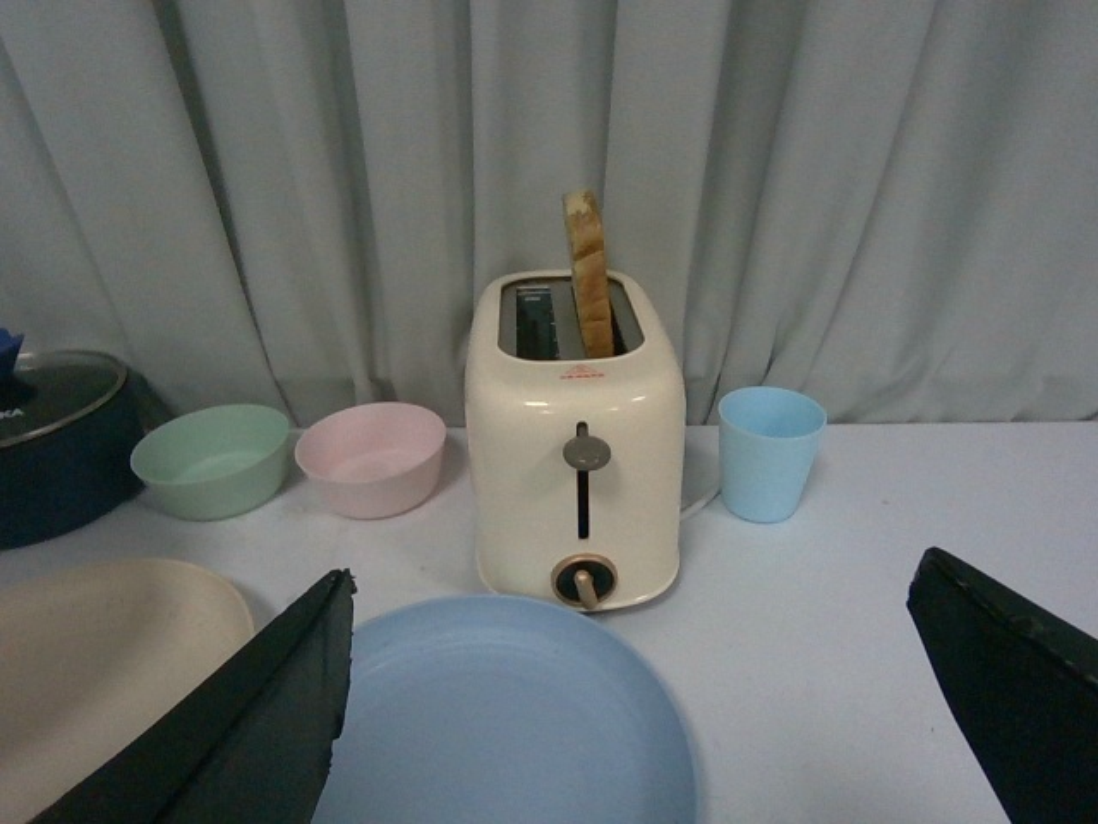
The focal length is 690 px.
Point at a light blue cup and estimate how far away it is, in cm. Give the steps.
Pixel: (752, 462)
Endpoints: (772, 387), (772, 522)
Span in the image = 522 - 387 = 135 px
Actual span: about 10.2 cm
Depth = focal length * actual span / span in the image = 690 * 10.2 / 135 = 52.1 cm
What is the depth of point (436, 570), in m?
0.476
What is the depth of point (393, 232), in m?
0.508
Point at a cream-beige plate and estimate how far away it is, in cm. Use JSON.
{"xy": [108, 644], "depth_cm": 41.8}
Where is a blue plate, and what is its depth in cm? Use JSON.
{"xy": [501, 708], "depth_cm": 37.4}
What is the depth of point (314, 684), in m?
0.088
